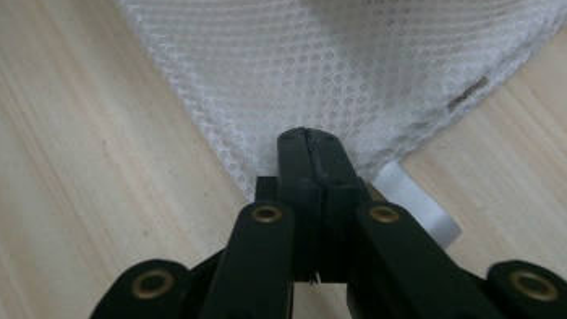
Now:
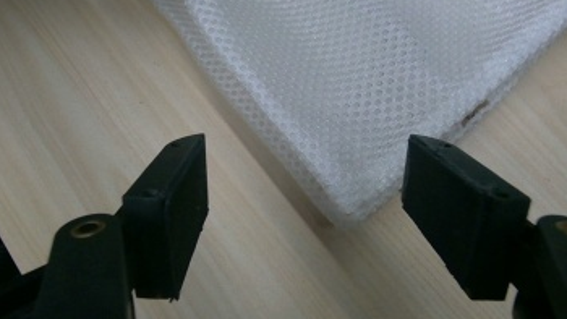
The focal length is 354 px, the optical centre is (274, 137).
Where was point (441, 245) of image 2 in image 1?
on the gripper
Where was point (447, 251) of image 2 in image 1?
on the gripper
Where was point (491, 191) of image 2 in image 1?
on the gripper
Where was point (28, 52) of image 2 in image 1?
out of view
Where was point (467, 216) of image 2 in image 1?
on the gripper
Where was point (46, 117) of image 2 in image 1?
out of view
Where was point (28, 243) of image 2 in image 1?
out of view
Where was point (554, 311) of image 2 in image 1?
on the gripper
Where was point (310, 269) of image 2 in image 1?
out of view
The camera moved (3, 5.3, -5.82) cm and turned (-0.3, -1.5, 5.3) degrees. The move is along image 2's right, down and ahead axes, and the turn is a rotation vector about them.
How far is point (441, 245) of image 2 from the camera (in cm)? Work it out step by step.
In image 1: it moves with the camera, so can't triangulate
Depth by eye ≈ 8.3 cm
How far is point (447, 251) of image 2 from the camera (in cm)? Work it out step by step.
In image 1: it moves with the camera, so can't triangulate
Depth by eye ≈ 8.0 cm
